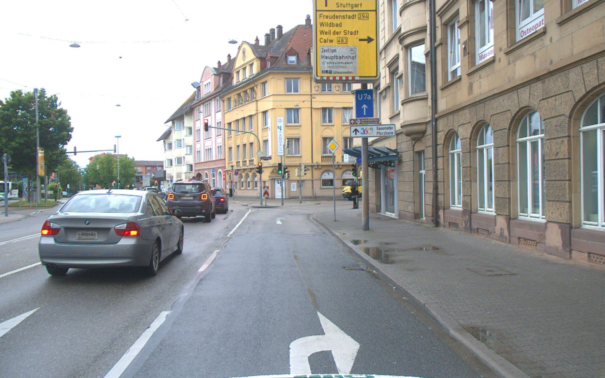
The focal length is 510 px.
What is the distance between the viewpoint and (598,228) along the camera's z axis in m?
8.90

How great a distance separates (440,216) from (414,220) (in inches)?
118

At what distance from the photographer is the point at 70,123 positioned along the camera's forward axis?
52.0m

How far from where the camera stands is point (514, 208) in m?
11.7

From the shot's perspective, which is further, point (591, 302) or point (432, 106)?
point (432, 106)

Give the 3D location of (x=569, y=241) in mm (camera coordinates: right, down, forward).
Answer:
(4864, 990, 9452)

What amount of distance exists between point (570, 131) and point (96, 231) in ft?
27.4

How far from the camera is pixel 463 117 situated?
1452cm

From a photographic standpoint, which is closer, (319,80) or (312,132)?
(319,80)

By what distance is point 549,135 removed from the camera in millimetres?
10057

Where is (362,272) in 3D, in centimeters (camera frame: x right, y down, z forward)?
(103, 156, 961)

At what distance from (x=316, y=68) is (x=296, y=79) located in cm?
4503

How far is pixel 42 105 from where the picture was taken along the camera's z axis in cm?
4730

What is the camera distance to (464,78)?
47.5ft

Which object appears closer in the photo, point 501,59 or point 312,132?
point 501,59

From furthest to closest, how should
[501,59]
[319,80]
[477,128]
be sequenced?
[319,80]
[477,128]
[501,59]

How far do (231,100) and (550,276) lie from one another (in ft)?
212

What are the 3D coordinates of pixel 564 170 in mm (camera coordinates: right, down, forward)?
(4833, -284, 9572)

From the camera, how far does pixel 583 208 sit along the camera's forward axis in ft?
30.5

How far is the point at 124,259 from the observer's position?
300 inches

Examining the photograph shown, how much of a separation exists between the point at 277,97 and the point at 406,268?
49.0 meters

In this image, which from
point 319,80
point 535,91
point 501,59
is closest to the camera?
point 535,91

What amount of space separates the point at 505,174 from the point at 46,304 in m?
9.86
